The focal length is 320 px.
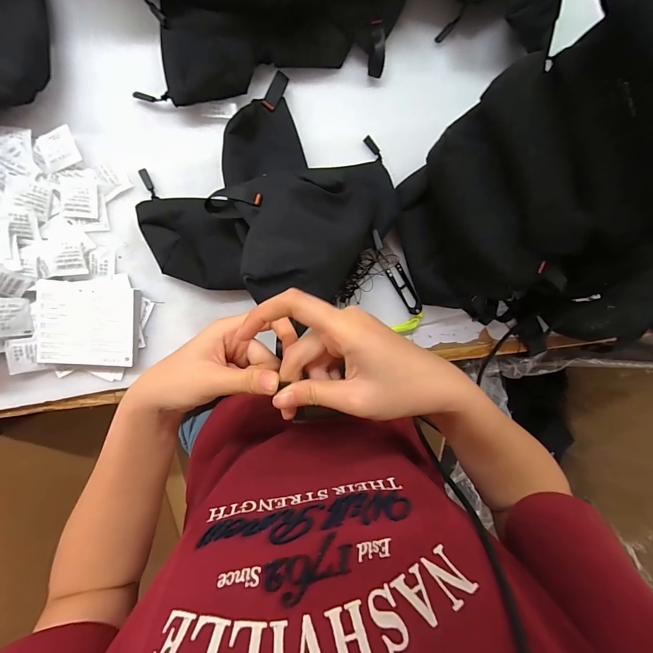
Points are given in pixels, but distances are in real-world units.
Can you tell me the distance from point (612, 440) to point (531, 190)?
2.764 feet

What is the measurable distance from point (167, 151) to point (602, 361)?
828mm

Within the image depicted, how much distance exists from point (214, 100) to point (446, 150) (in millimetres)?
267

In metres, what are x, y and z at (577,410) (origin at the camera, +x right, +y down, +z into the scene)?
(0.693, 0.231, 0.884)

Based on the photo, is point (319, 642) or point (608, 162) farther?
point (608, 162)

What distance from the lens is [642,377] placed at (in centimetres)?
70.1

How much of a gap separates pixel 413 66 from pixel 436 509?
1.583 ft

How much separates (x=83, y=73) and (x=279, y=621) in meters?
0.540

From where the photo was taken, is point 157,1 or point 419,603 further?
point 157,1

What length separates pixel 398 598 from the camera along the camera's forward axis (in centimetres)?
18.4

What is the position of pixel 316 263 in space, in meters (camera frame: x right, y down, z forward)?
(-0.010, -0.057, 0.291)

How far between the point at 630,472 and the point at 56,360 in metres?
1.164

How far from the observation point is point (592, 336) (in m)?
0.445

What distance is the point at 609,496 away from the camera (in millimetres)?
839

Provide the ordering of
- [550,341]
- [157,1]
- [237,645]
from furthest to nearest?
1. [550,341]
2. [157,1]
3. [237,645]

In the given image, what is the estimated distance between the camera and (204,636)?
176 mm

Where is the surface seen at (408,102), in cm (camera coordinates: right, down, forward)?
(10.1, -27.8, 39.8)

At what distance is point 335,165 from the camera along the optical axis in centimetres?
37.7

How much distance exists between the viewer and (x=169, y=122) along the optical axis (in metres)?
0.371

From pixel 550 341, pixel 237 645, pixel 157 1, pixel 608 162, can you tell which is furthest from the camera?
pixel 550 341

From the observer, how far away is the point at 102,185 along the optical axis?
0.365m

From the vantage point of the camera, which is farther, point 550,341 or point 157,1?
point 550,341

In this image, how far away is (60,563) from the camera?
0.274 metres
